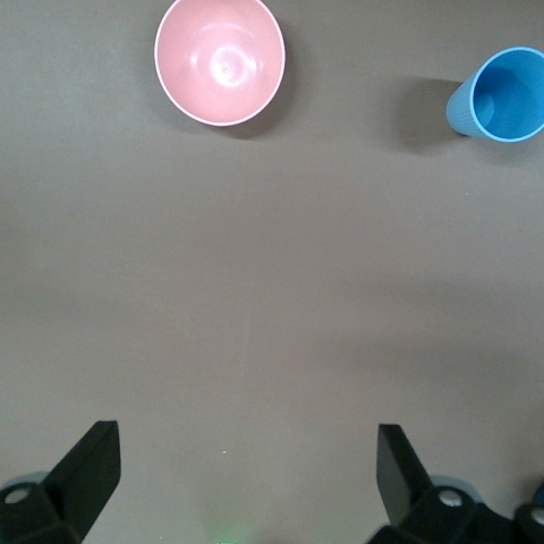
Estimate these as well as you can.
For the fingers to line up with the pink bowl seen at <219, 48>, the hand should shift 0.055 m left.
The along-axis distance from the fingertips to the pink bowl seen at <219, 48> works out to 0.354 m.
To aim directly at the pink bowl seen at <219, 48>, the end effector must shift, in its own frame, up.
